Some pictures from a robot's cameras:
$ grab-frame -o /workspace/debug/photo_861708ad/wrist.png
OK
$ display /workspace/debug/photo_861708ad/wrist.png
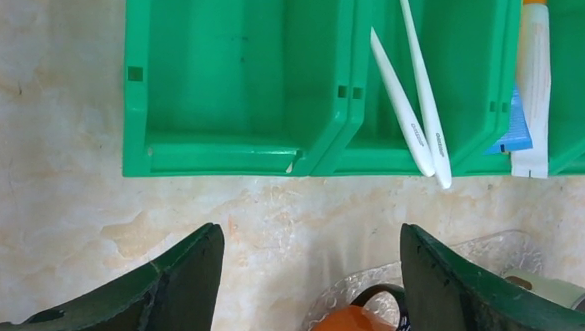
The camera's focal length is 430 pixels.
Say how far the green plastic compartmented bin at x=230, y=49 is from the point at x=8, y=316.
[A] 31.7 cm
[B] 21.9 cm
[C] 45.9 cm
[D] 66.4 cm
B
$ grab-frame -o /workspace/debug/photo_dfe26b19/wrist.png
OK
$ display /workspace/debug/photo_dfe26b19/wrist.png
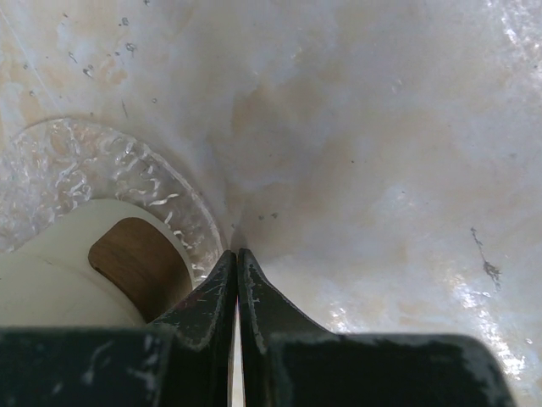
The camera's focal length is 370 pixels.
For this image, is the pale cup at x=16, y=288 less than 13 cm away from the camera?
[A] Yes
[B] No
A
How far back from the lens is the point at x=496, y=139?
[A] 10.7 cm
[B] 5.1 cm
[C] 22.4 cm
A
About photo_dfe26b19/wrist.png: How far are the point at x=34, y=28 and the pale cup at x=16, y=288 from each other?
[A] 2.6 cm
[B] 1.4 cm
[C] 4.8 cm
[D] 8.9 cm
D
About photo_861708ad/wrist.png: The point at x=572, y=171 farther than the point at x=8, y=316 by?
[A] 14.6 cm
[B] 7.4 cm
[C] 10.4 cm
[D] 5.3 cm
A
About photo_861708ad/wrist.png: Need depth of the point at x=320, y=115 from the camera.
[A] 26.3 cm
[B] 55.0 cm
A
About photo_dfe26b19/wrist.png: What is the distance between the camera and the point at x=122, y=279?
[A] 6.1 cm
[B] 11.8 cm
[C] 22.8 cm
B
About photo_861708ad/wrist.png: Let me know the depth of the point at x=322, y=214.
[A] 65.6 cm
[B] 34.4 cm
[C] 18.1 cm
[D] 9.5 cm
B
